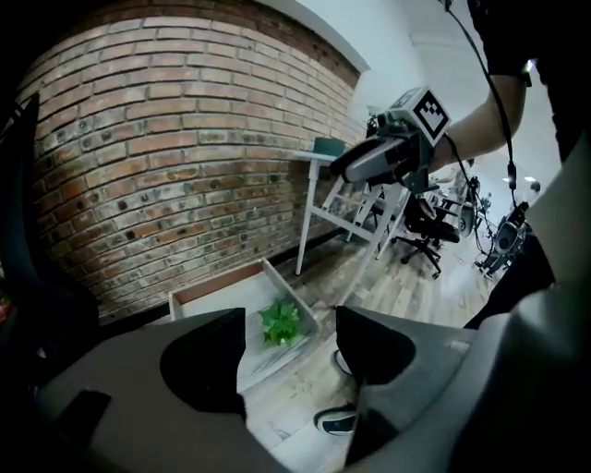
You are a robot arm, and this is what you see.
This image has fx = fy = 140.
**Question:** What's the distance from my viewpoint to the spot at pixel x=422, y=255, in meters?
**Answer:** ~1.357 m

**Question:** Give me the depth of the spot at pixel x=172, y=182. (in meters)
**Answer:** ~0.384 m

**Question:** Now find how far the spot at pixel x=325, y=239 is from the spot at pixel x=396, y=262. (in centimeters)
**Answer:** ~76.1 cm

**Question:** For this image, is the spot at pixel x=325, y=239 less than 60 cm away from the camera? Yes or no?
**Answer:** No

